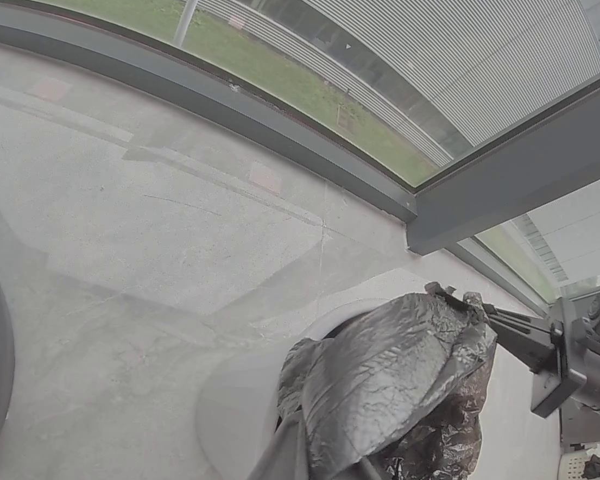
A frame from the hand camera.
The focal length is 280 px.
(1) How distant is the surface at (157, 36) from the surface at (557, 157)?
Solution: around 78.5 cm
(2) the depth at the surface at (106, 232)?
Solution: around 32.8 cm
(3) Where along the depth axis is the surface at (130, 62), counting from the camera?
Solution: around 39.8 cm
